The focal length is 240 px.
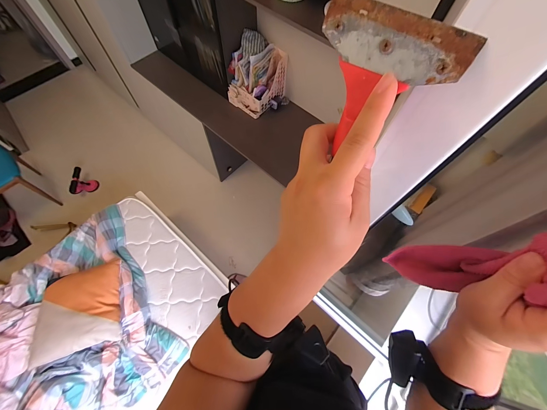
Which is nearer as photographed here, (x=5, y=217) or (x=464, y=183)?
(x=464, y=183)

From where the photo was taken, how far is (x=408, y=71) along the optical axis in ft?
0.500

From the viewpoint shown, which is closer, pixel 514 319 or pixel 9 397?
pixel 514 319

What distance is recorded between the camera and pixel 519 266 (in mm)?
192

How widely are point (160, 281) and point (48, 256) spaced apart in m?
0.629

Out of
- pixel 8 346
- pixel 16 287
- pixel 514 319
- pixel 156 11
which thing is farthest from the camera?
pixel 156 11

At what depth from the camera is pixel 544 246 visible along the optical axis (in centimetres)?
17.7

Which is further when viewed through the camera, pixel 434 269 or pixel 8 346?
pixel 8 346

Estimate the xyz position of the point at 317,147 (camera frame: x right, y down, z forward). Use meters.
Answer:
(0.034, -0.044, 0.185)

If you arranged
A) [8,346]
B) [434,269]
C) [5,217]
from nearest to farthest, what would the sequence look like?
[434,269], [8,346], [5,217]

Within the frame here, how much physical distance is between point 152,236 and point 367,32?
159.5 cm

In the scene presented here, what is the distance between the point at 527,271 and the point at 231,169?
2.159 m

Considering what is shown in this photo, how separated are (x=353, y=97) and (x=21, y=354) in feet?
6.092

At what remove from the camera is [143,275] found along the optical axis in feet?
4.658

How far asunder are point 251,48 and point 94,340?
170.6 cm

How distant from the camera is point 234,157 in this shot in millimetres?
2217

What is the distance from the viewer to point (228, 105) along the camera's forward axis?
1619 millimetres

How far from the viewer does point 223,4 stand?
47.15 inches

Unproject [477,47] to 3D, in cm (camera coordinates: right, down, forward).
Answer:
(11.0, -8.5, 13.1)

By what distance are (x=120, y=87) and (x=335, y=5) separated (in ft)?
8.539

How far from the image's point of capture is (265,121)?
5.224ft

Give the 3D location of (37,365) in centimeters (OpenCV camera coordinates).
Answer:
(-111.5, 75.6, 114.7)

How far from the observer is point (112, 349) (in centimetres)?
121.1
